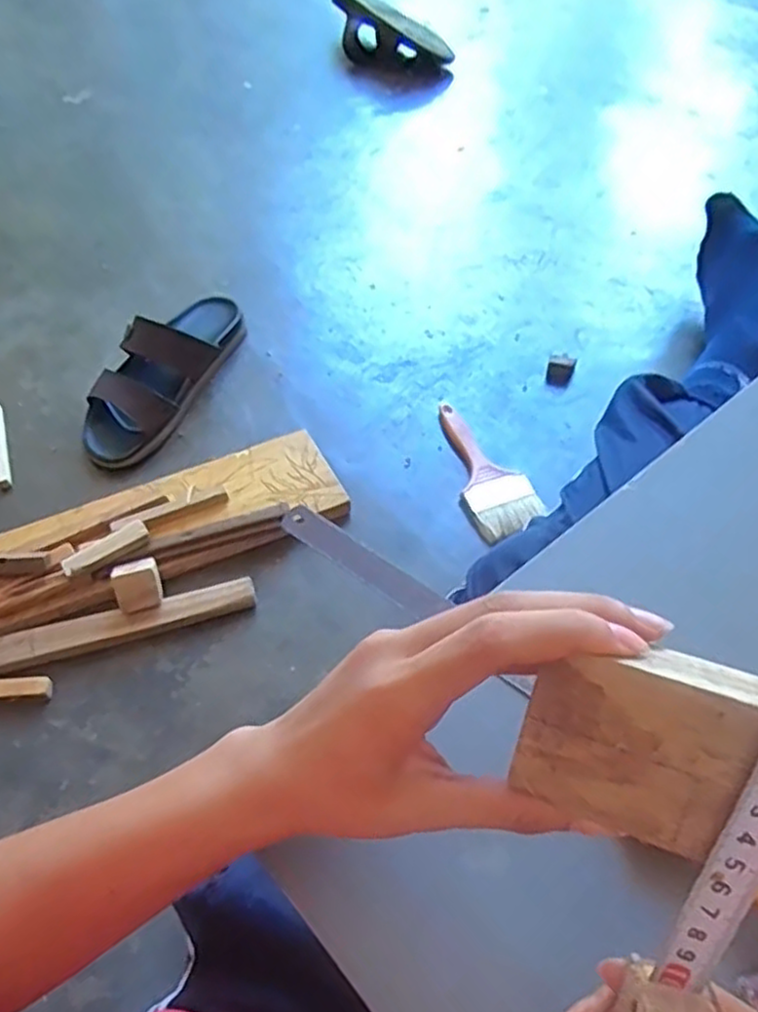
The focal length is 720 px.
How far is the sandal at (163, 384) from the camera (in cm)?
81.9
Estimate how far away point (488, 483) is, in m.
0.726
